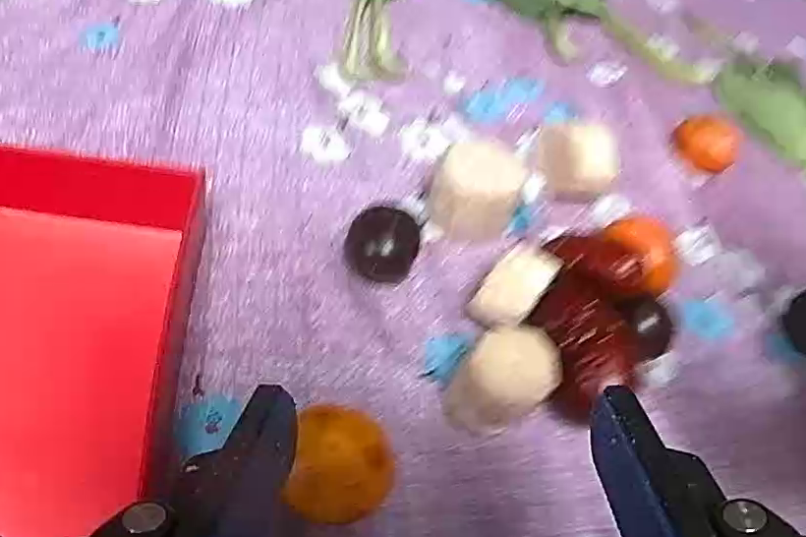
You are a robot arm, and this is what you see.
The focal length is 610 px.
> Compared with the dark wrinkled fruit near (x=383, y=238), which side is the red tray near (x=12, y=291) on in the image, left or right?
left
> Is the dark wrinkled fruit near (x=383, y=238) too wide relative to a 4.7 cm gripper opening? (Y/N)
N
